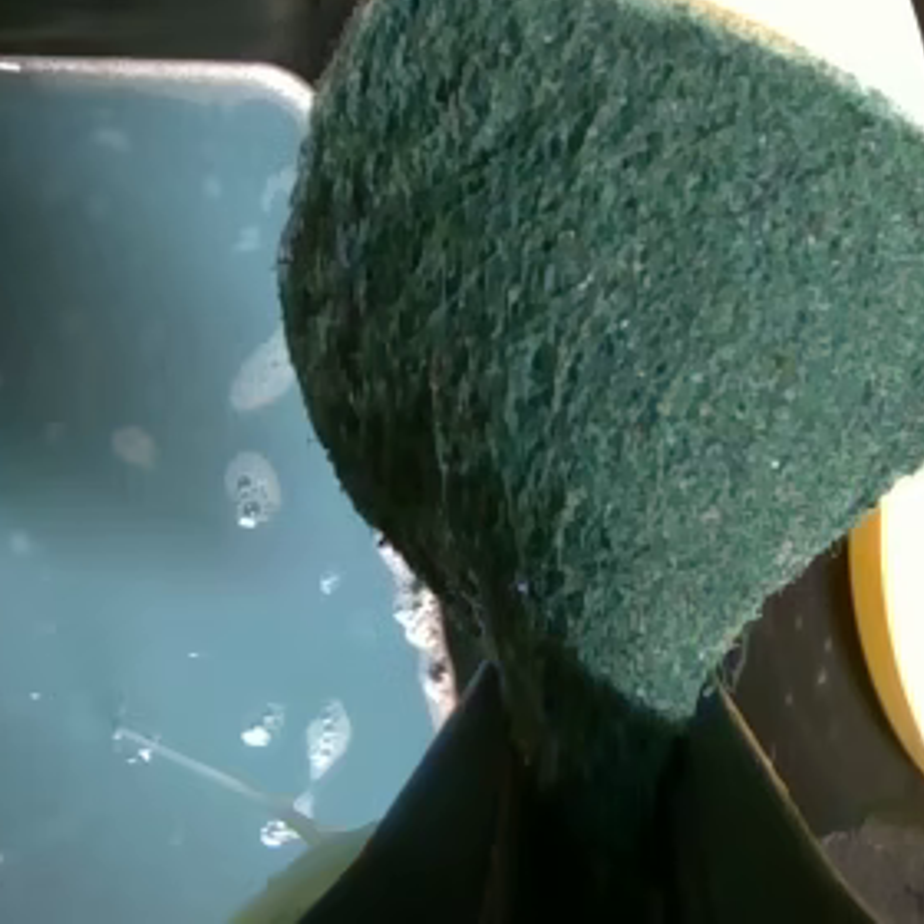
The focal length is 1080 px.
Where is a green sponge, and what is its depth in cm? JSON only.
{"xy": [668, 295], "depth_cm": 7.5}
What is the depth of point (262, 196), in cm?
24.2
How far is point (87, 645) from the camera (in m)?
0.202
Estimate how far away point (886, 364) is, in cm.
7.7
